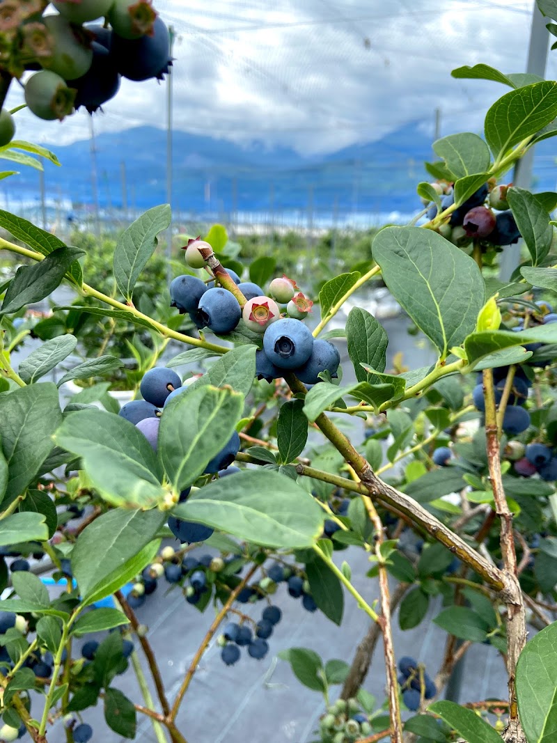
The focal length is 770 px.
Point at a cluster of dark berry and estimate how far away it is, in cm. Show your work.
Location: (477, 217)
Endpoints: (426, 202), (518, 229)
Span in the image = √((518 − 426)² + (229 − 202)²) = 96 px
Actual span ≈ 4.9 cm
Distance from the camera = focal length × actual span / span in the image = 770 × 4.9 / 96 = 39.3 cm
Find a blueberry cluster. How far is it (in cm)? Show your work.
Location: (257, 319)
Endpoints: (184, 275), (336, 368)
Span in the image = √((336 − 184)² + (368 − 275)²) = 178 px
Actual span ≈ 6.7 cm
Distance from the camera = focal length × actual span / span in the image = 770 × 6.7 / 178 = 29.0 cm
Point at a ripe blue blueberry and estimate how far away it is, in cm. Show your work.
Location: (143, 54)
Endpoints: (114, 65), (169, 44)
Span in the image = √((169 − 114)² + (65 − 44)²) = 59 px
Actual span ≈ 1.8 cm
Distance from the camera = focal length × actual span / span in the image = 770 × 1.8 / 59 = 23.5 cm
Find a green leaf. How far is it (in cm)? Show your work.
Location: (257, 510)
Endpoints: (175, 507), (322, 519)
Span in the image = √((322 − 175)² + (519 − 507)²) = 147 px
Actual span ≈ 4.1 cm
Distance from the camera = focal length × actual span / span in the image = 770 × 4.1 / 147 = 21.5 cm
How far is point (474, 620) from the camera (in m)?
0.476
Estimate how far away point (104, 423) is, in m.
0.228
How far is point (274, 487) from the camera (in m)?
0.215
